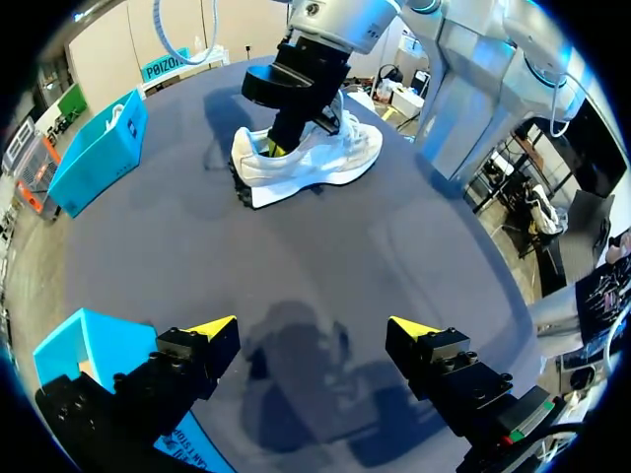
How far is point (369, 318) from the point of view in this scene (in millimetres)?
265

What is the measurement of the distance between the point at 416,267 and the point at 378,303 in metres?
0.090

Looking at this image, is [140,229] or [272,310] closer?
[272,310]

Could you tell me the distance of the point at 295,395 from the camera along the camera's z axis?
212mm

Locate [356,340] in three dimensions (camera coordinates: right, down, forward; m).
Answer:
(0.056, 0.131, 0.250)

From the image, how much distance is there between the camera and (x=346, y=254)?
0.303 meters

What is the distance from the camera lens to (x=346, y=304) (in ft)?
0.891

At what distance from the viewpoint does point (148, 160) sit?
1.224 ft

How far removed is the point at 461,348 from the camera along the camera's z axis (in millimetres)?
64

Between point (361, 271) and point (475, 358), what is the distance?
23.9 centimetres

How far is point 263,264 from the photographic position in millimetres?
288

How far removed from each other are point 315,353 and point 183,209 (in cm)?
31.7

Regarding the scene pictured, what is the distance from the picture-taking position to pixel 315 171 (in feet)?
1.030

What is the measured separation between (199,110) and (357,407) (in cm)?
78.2

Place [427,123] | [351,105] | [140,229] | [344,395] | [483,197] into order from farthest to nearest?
[483,197], [427,123], [351,105], [140,229], [344,395]

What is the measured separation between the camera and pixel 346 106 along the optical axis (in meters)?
0.498

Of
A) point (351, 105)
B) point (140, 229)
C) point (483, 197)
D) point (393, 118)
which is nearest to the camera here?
point (140, 229)

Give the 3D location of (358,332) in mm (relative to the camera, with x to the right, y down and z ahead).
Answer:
(59, 122, 256)

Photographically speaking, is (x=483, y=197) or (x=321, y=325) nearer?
(x=321, y=325)

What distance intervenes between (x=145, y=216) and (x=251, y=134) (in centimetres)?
26.1

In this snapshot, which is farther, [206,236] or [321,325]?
[206,236]

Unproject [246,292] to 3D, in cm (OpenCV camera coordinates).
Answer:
(-9.1, 6.9, 26.8)

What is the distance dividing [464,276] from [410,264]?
122 millimetres
